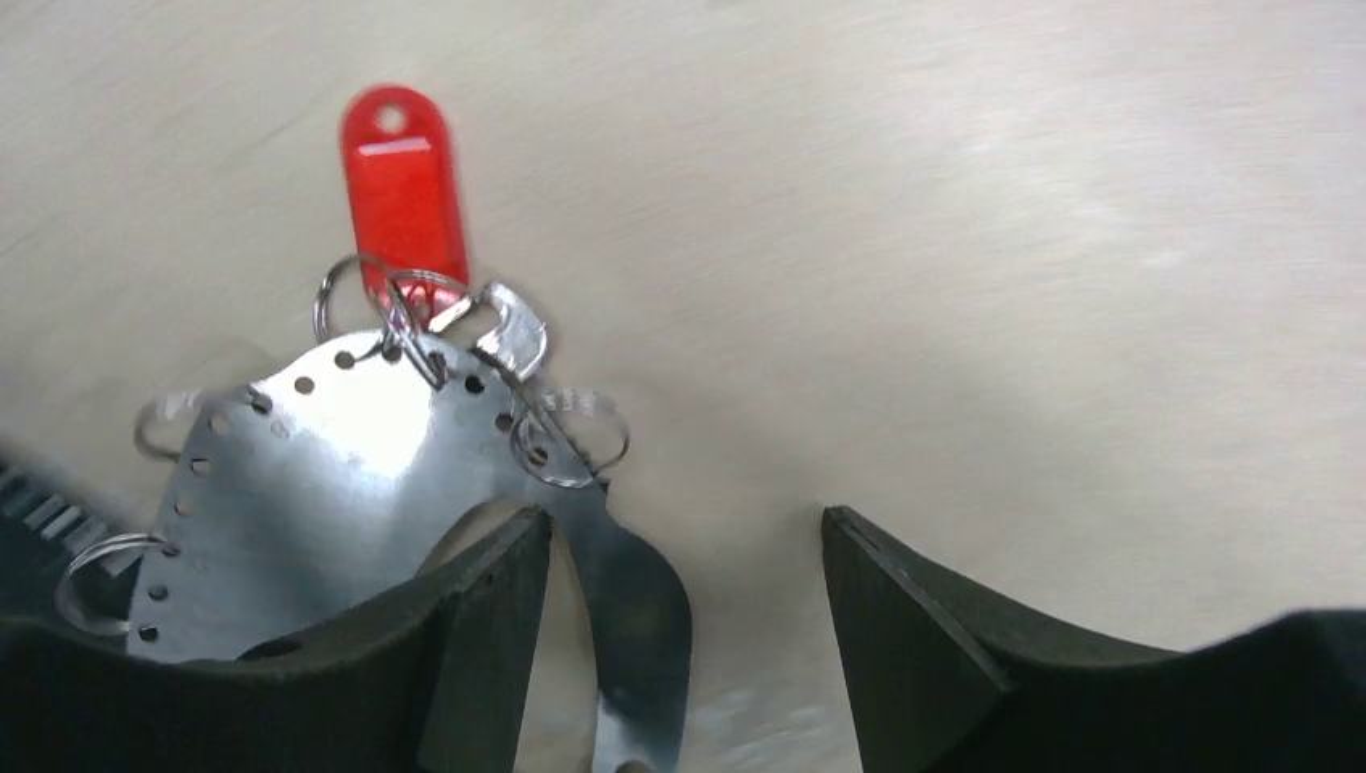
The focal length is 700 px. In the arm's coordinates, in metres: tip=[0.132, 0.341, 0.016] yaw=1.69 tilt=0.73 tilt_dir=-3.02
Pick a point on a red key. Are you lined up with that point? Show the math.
Red key: at (395, 137)
Where the gripper would land if it went straight down: (687, 513)
Error right in the picture ≈ -0.059 m
Error up in the picture ≈ 0.079 m
Picture right, in the arm's axes = (cos(yaw), sin(yaw)) = (cos(1.69), sin(1.69)) = (-0.119, 0.993)
Picture up, in the arm's axes = (-sin(yaw), cos(yaw)) = (-0.993, -0.119)
Move = error right × picture right + error up × picture up = -0.059 × (-0.119, 0.993) + 0.079 × (-0.993, -0.119) = (-0.071, -0.068) m
New position = tip + move = (0.132, 0.341) + (-0.071, -0.068) = (0.061, 0.273) m
Distance to move = √((-0.071)² + (-0.068)²) = 0.098 m
Lined up (within 0.02 m)? 0.098 ≥ 0.02, so no
